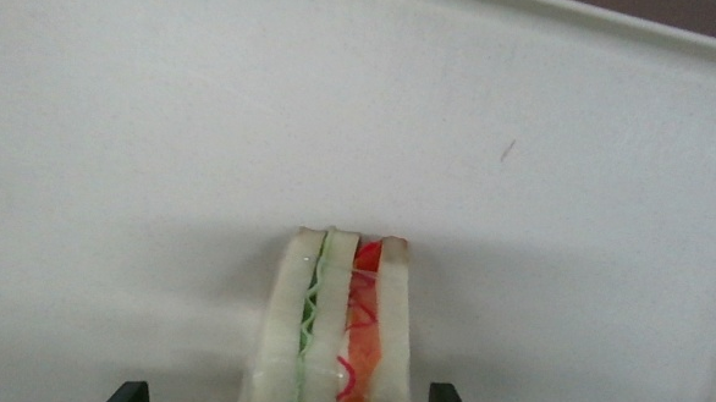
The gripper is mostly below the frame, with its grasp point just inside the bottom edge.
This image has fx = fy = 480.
<question>If you want to line up with the sandwich, is it a left or a right move?</question>
<answer>right</answer>
<question>How far must you still advance to be level with the cream-beige tray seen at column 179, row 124? I need it in millimeters. No need to be exact. Leave out the unit.</question>
<answer>36</answer>
<question>Does reaching the cream-beige tray mean moving the hand left or right?</question>
<answer>left</answer>
<question>Checking: how far is the sandwich from my camera right now? I need it in millimeters. No need to be exact. Leave out the unit.</question>
<answer>122</answer>
<question>In its own camera frame, must the tool tip rise or drop to point straight at the cream-beige tray?</question>
<answer>up</answer>
